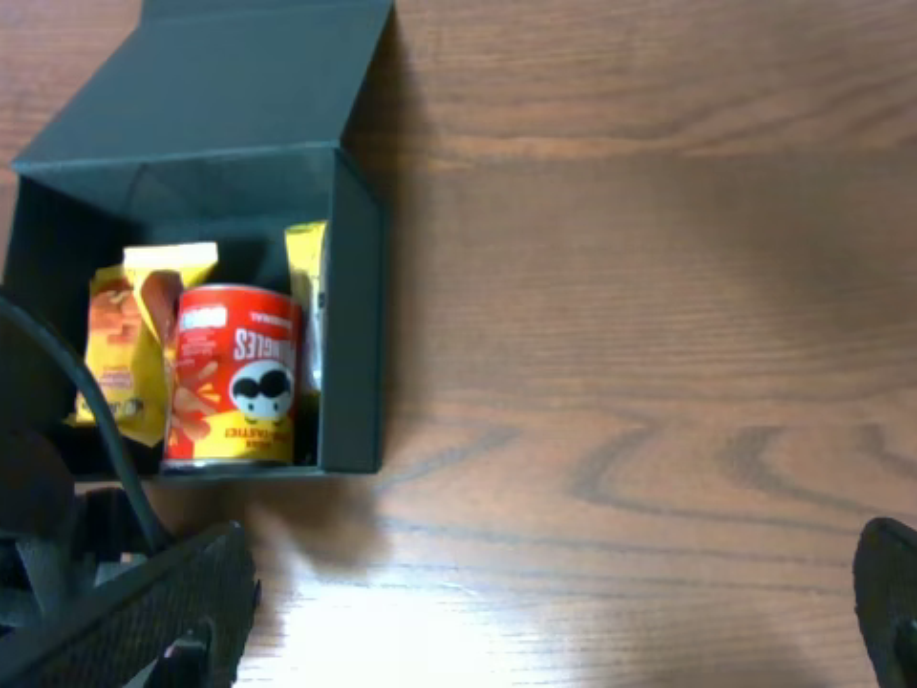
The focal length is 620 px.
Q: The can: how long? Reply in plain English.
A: 4in end to end.
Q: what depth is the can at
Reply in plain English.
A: About 14in from the camera.
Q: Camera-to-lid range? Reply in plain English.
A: About 15in from the camera.
